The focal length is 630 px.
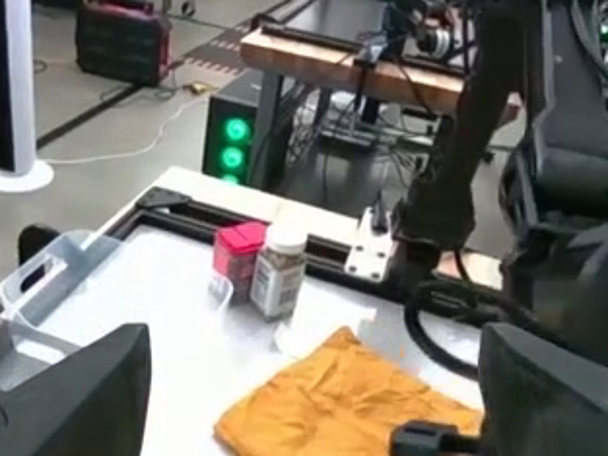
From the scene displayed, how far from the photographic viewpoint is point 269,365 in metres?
0.66

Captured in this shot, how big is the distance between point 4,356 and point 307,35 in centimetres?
150.1

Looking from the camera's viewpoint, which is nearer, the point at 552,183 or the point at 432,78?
the point at 552,183

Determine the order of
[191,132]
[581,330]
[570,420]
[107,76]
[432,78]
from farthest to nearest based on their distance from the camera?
1. [107,76]
2. [191,132]
3. [432,78]
4. [581,330]
5. [570,420]

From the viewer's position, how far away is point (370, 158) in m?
2.92

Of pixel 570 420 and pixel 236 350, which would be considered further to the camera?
pixel 236 350

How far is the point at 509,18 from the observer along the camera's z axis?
56.3 cm

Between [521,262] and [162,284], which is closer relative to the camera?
[521,262]

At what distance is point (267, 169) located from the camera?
230.7 centimetres

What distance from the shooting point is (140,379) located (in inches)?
3.74

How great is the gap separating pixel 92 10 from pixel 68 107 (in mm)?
671

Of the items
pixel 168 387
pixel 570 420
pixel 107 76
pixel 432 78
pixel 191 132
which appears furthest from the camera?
pixel 107 76

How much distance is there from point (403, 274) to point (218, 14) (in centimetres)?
490.1

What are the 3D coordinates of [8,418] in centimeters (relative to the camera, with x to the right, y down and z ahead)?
(-3.2, 2.1, 6.6)

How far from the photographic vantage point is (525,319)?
36.9 centimetres

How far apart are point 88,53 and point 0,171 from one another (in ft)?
4.45

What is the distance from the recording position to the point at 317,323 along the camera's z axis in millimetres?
736

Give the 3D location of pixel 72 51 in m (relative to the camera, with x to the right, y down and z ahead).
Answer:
(-1.468, -1.120, 3.923)

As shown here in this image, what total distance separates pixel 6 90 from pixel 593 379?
101.80 inches

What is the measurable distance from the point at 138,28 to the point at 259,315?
3.15 meters

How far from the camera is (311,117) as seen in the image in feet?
9.11

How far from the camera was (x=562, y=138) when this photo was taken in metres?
0.39

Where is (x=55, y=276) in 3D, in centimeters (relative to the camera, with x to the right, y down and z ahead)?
(-27.0, 5.3, 66.5)
